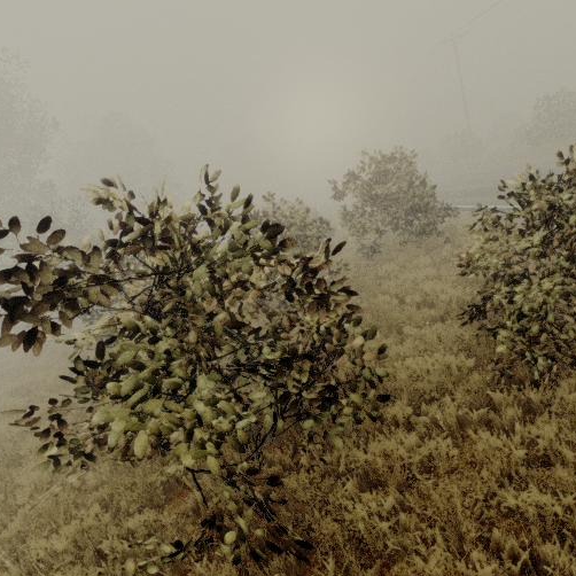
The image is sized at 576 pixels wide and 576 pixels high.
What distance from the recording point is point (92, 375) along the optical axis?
10.3ft

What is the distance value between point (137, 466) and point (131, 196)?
297 centimetres

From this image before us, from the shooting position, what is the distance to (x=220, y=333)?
286 centimetres

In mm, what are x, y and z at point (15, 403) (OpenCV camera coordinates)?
(-8175, 3474, 10661)

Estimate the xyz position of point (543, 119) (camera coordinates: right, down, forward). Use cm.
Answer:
(1726, -1131, 2584)

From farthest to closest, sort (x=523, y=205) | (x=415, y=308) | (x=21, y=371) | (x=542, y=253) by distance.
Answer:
1. (x=21, y=371)
2. (x=415, y=308)
3. (x=523, y=205)
4. (x=542, y=253)

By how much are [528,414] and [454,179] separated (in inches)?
1035

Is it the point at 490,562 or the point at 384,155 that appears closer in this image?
the point at 490,562

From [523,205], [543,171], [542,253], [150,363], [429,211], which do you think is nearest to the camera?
[150,363]

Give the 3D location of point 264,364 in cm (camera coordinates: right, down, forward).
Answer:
(-20, 66, 313)

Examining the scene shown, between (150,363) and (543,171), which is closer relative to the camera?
(150,363)

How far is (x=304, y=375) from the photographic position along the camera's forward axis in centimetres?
289

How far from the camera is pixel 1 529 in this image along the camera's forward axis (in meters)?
5.08

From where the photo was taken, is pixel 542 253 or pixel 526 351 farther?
pixel 542 253

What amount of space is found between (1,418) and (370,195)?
42.2ft

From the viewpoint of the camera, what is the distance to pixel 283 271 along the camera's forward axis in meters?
3.67

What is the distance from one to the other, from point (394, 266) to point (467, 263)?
17.8ft

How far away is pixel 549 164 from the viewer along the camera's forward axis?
18514mm

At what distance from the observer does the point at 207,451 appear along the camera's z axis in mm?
2588

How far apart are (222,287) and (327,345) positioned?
1325 mm

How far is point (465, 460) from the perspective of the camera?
4.02m
